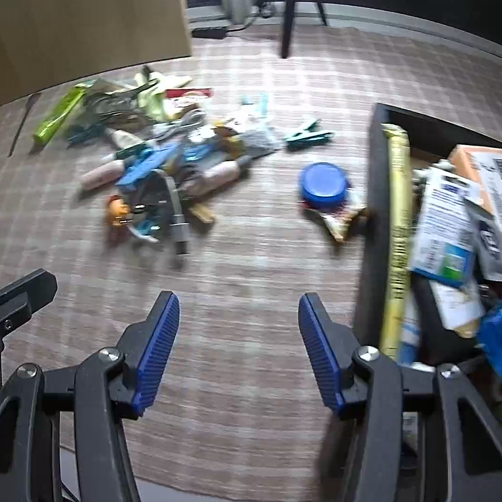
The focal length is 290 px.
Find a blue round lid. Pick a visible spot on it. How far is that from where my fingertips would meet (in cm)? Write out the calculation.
Where the fingertips would meet: pixel (241, 300), depth ≈ 12.9 cm
Blue round lid: pixel (322, 182), depth ≈ 26.9 cm
Forward = object depth − fingertip depth = 26.9 − 12.9 = 14.0 cm
Right of the fingertips ≈ 7.9 cm
Down from the fingertips ≈ -7.2 cm
Straight-line distance = √(forward² + right² + down²) = √(14.0² + 7.9² + (-7.2)²) = 17.6 cm
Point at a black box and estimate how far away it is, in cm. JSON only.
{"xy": [431, 135], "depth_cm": 27.1}
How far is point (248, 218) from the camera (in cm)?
27.5
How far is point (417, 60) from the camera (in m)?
0.37
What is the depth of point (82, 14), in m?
0.34
